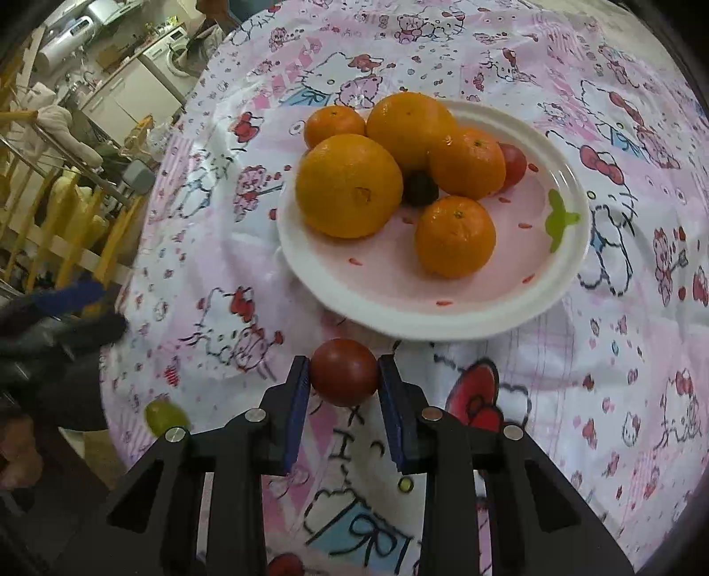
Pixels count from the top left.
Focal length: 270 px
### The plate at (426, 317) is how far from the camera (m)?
0.120 meters or so.

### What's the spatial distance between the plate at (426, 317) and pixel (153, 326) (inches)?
They're about 7.8 inches apart.

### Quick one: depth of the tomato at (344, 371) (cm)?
It's 10.5 centimeters away.

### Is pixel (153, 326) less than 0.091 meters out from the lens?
no

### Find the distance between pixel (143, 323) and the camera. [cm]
Close to 18.2 centimeters.

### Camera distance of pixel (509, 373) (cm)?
About 11.1 centimeters from the camera.

